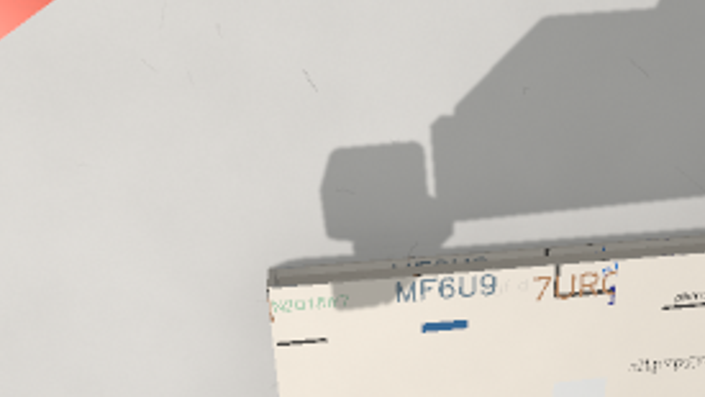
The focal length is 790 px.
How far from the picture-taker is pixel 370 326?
189mm

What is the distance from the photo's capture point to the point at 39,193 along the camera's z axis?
183 millimetres

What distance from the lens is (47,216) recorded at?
185 millimetres

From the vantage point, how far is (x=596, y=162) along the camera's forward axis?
7.38 inches
